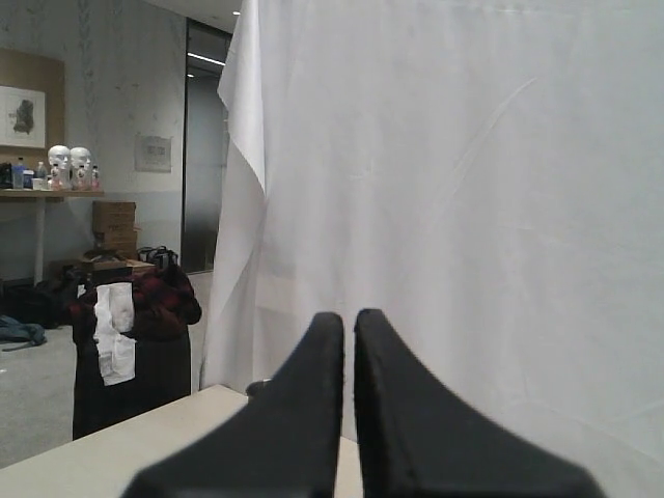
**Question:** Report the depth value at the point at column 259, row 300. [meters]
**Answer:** 1.080 m

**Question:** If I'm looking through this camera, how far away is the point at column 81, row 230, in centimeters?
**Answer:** 451.4 cm

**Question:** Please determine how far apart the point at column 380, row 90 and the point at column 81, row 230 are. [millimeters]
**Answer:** 4289 mm

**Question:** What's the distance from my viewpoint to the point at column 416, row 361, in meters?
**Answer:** 0.089 m

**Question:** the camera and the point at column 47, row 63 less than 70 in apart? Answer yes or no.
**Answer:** no

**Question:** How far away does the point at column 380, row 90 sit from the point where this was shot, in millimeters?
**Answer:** 882 mm

